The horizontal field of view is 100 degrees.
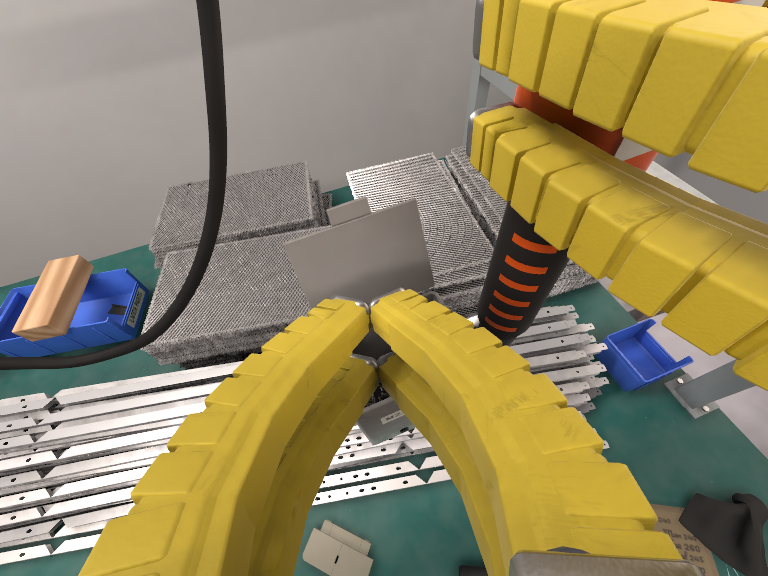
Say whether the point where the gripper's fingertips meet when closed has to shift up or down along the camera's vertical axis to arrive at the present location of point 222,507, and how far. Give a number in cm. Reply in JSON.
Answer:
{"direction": "down", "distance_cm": 1.9}

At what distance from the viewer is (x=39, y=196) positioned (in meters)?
1.515

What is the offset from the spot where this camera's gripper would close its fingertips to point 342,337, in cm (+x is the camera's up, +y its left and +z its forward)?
(0.5, 1.0, -3.0)

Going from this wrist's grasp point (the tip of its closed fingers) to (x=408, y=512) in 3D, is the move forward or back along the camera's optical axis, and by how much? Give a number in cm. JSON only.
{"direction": "forward", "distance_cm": 38.4}

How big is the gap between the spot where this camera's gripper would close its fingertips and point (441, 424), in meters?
0.049

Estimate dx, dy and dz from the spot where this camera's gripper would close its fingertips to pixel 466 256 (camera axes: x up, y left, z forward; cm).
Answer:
(8.5, -16.7, 49.2)

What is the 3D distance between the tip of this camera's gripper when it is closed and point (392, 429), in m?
0.117

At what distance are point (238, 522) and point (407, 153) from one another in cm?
216.3

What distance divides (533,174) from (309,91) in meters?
1.796

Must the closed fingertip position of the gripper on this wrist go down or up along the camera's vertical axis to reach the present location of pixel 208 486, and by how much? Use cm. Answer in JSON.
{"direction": "down", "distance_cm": 1.7}

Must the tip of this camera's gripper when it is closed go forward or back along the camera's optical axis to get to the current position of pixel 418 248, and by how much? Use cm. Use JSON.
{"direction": "forward", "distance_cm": 5.7}

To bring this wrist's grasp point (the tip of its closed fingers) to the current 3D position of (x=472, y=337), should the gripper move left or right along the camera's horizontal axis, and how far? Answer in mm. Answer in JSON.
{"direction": "right", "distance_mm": 32}

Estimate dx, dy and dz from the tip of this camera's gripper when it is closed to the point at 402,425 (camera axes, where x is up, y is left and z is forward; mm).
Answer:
(-76, -18, 88)

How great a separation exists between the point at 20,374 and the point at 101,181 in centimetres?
121.5

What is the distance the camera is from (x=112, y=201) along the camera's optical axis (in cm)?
164.3

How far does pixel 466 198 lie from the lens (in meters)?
0.817

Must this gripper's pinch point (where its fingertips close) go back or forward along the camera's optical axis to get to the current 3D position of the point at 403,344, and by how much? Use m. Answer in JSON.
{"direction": "back", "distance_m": 0.034}

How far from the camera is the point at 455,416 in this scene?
0.290 feet

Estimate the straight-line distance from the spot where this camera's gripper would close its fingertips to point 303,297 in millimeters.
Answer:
503

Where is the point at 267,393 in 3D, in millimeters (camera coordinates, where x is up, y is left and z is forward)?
(-29, 32, 88)
